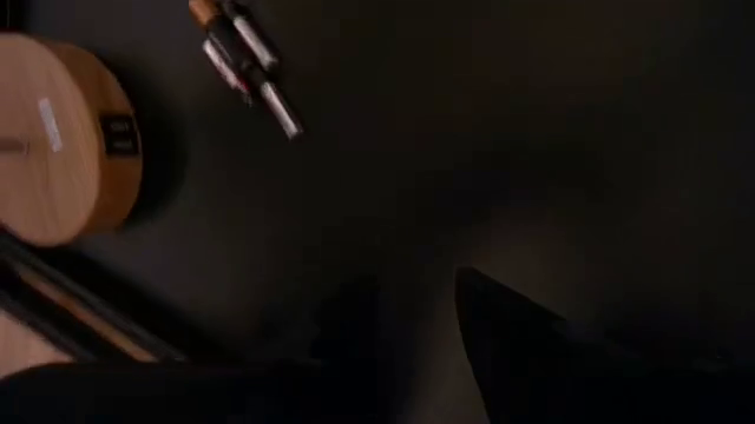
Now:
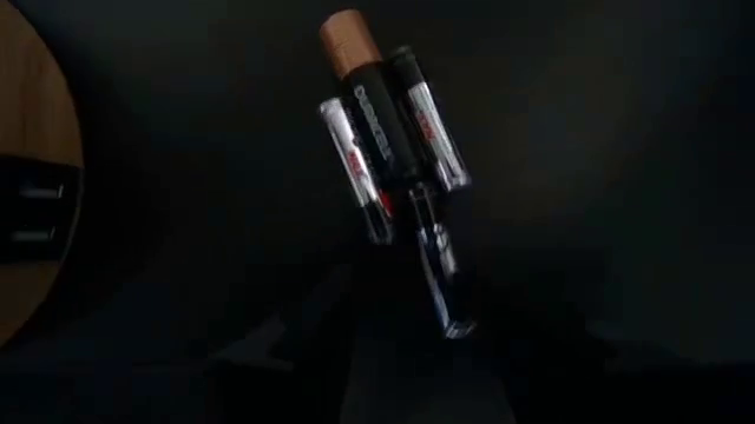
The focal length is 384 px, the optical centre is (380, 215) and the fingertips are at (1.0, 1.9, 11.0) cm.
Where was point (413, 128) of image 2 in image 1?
[240, 42]
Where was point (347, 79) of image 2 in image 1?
[206, 27]
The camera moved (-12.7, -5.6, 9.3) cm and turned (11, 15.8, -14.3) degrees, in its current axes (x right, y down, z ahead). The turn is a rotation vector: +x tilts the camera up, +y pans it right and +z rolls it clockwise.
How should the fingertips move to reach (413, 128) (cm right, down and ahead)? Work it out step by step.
Same point in image 1: (240, 42)
Lens distortion: small
Corrected for the turn = (240, 42) rotated by (-11, -15.8, 14.3) degrees = (165, 65)
Disparity in x = 165 - 413 = -248 px
Pixels from centre = 165 - 380 = -215 px
Depth = (focal length * move right - pixels from centre * move ahead) / disparity = (384 * (-12.7) - (-215) * 9.3) / (-248) = (-4876.8 - (-1999.5)) / (-248) = -2877.3 / (-248) = 11.6 cm
Right of the camera = (x - centre x) * depth / focal length = (413 - 380) * 11.6 / 384 = 1.0 cm
Down from the camera = (y - centre y) * depth / focal length = (128 - 215) * 11.6 / 384 = -2.6 cm
From the fingertips = (right, down, depth) - fingertips = (1.0, -2.6, 11.6) - (1.0, 1.9, 11.0) = (0.0, -4.5, 0.6) cm
Between the fingers? no
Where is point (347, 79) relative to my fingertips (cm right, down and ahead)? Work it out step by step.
Same point in image 1: (206, 27)
Lens distortion: small
Corrected for the turn = (206, 27) rotated by (-11, -15.8, 14.3) degrees = (132, 38)
Disparity in x = 132 - 347 = -215 px
Pixels from centre = 132 - 380 = -248 px
Depth = (focal length * move right - pixels from centre * move ahead) / disparity = (384 * (-12.7) - (-248) * 9.3) / (-215) = (-4876.8 - (-2306.4)) / (-215) = -2570.4 / (-215) = 12.0 cm
Right of the camera = (x - centre x) * depth / focal length = (347 - 380) * 12.0 / 384 = -1.0 cm
Down from the camera = (y - centre y) * depth / focal length = (79 - 215) * 12.0 / 384 = -4.2 cm
From the fingertips = (right, down, depth) - fingertips = (-1.0, -4.2, 12.0) - (1.0, 1.9, 11.0) = (-2.0, -6.1, 1.0) cm
Between the fingers? no
